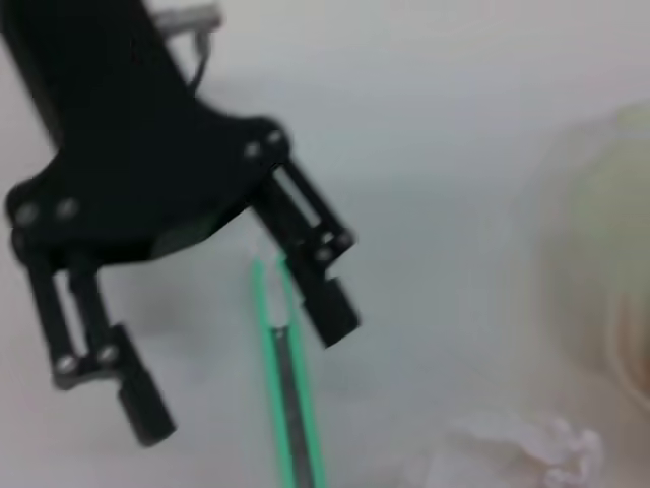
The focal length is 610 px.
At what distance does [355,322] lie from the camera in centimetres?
18.7

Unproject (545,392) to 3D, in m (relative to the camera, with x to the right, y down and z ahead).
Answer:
(0.090, 0.062, 0.260)

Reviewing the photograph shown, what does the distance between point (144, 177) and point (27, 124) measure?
0.588ft

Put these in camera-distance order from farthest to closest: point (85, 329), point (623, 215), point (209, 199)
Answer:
point (623, 215) > point (209, 199) > point (85, 329)

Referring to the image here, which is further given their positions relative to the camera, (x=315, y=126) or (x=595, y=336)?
(x=315, y=126)

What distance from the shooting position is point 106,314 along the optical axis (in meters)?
0.163

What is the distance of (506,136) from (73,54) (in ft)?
0.796

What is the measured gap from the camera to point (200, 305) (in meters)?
0.268

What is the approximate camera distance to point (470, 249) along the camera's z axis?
301mm

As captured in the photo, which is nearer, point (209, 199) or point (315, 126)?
point (209, 199)

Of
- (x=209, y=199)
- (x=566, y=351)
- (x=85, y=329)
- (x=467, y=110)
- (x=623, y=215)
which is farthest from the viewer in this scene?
(x=467, y=110)

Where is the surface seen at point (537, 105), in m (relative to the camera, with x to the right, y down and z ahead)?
(0.123, -0.084, 0.370)

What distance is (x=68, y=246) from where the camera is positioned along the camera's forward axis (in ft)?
0.545

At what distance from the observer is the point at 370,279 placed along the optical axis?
0.936 ft

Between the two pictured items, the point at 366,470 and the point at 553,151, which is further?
the point at 553,151

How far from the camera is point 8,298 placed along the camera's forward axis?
26.1 centimetres

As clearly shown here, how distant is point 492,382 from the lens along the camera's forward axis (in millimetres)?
261

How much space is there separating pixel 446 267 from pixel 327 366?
78 millimetres

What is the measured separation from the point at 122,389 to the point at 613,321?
0.220 metres

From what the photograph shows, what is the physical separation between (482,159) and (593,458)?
16.2cm

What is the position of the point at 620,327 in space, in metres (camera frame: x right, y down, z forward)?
(0.130, 0.037, 0.281)

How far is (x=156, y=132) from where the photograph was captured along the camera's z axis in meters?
0.183

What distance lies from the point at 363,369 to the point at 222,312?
65 millimetres
